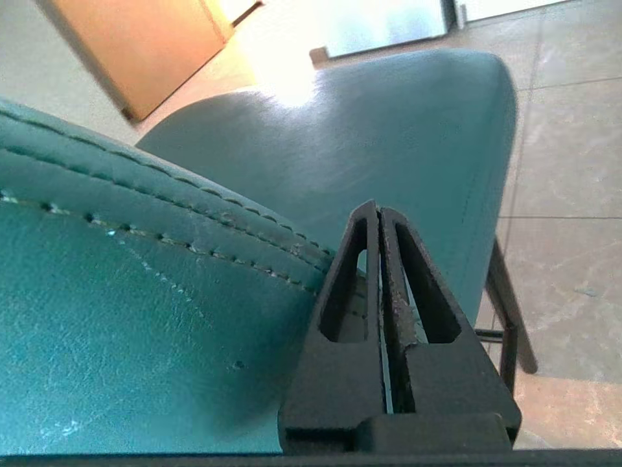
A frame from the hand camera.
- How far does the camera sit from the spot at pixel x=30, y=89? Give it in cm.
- It's about 108.1 cm away.
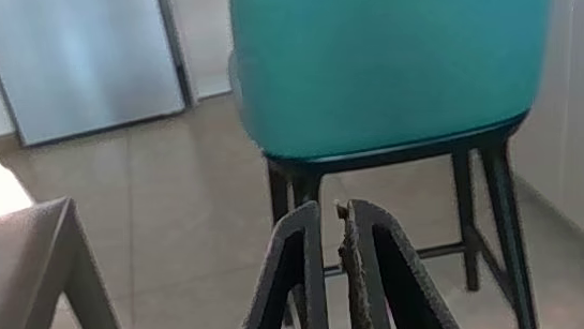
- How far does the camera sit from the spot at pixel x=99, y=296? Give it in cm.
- It's about 87.2 cm away.
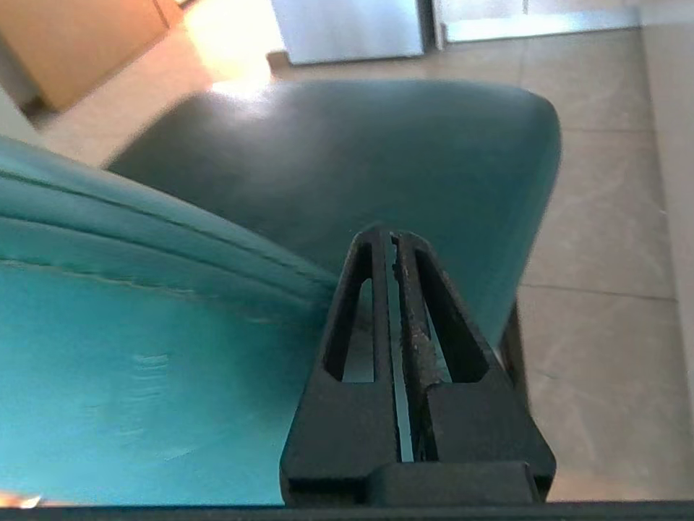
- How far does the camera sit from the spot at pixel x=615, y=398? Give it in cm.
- It's about 78.4 cm away.
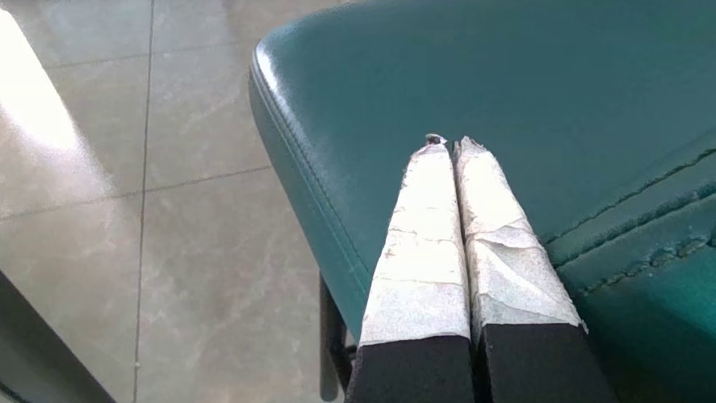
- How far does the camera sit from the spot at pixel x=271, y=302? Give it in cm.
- It's about 96.3 cm away.
